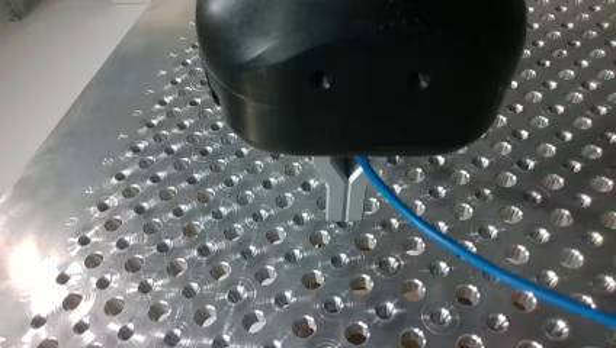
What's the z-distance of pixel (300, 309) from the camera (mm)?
around 174 mm
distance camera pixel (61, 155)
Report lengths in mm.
around 249 mm
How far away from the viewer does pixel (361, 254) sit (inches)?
around 7.3 in
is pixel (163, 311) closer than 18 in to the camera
yes
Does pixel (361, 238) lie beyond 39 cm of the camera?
no
